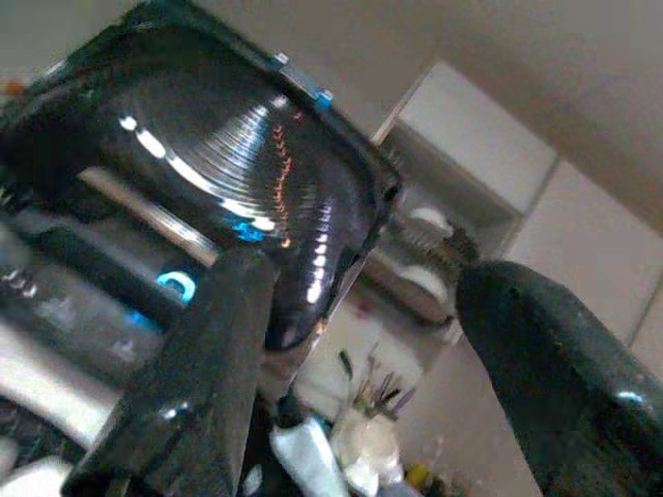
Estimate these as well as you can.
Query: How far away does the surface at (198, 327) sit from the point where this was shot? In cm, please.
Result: 6.6 cm.
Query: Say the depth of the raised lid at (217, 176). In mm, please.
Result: 551 mm.
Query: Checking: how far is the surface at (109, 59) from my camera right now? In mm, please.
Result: 526 mm.
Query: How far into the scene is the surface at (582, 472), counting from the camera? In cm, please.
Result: 6.3 cm.
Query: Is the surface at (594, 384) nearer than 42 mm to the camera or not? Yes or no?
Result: No.
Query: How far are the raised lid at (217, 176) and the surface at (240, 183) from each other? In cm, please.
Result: 3.2 cm.
